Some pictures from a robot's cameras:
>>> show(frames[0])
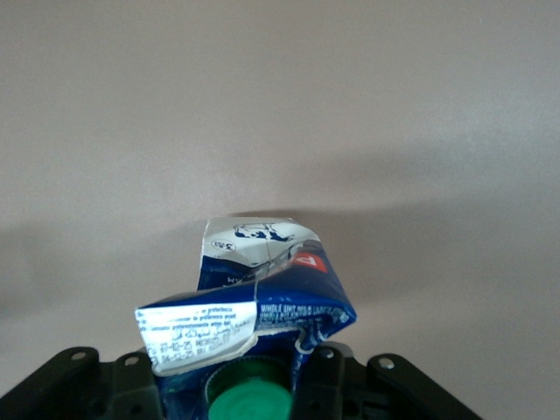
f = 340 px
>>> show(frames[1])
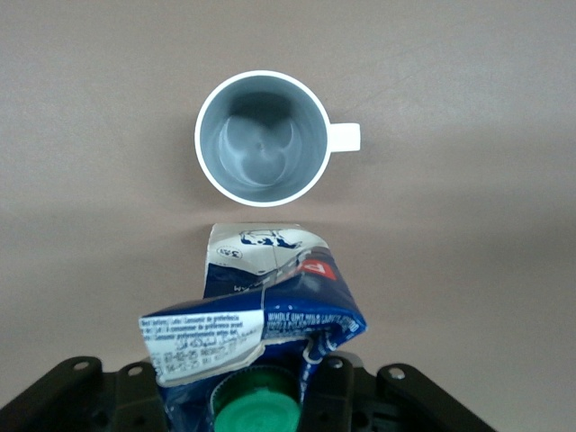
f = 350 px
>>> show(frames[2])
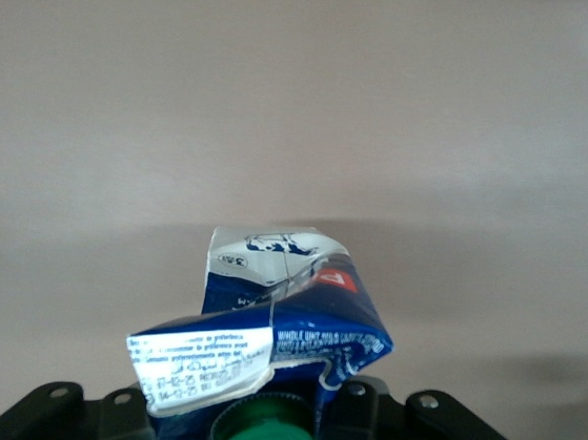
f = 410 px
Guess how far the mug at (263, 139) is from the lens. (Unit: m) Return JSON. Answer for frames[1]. {"value_m": 0.296}
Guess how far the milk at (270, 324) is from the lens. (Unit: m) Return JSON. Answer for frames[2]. {"value_m": 0.110}
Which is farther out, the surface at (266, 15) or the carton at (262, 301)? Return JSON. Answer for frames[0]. {"value": "surface at (266, 15)"}
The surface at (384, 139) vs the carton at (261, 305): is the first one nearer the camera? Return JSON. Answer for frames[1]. {"value": false}
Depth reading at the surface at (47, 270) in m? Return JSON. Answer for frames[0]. {"value_m": 0.333}
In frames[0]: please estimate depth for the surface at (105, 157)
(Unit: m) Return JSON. {"value_m": 0.320}
